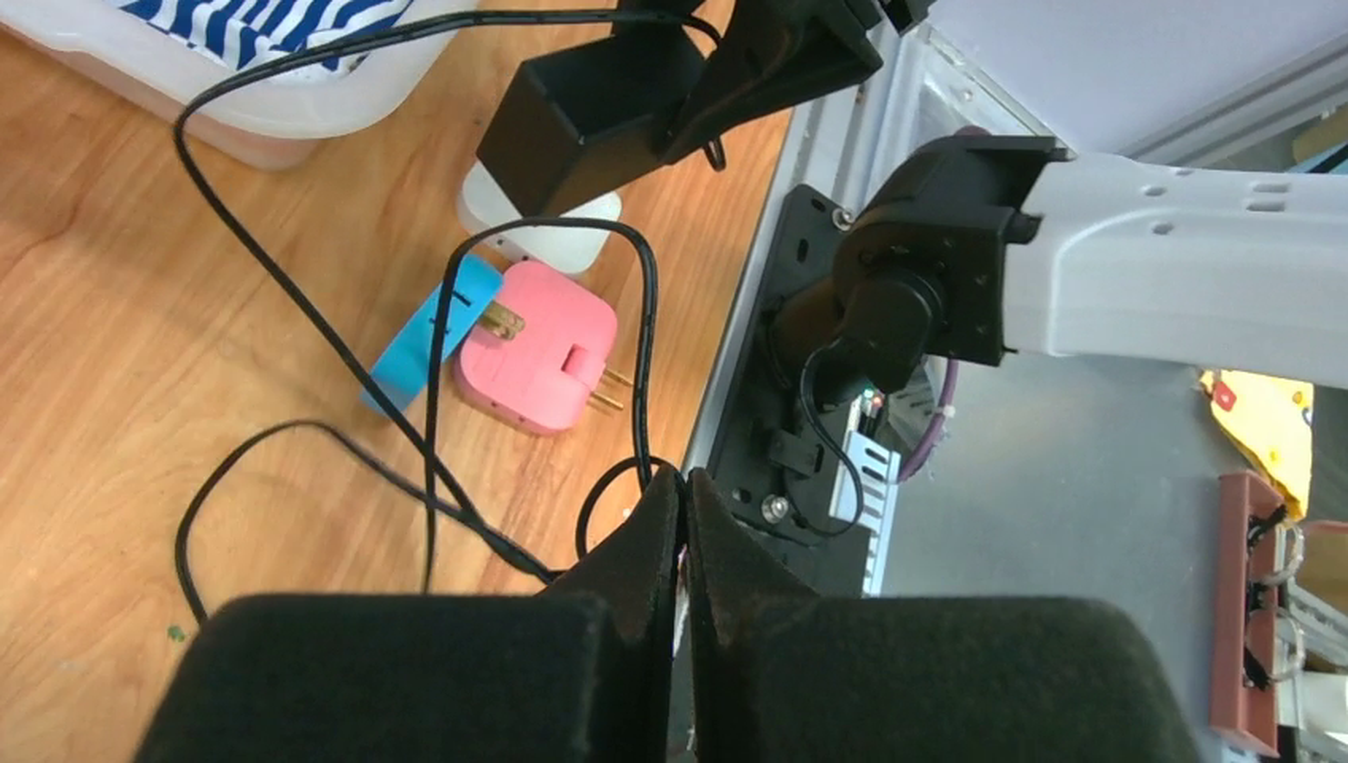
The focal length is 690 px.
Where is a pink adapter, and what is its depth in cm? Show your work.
Location: (531, 374)
Edges: (513, 423), (591, 292)
Span in the image = √((591 - 513)² + (423 - 292)²) = 152 px
Physical span ≈ 6.7 cm
Distance = focal length · physical span / span in the image = 690 · 6.7 / 152 = 30.4 cm
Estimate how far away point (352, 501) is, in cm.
25.6
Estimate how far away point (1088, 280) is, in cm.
22.5
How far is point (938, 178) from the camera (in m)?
0.262
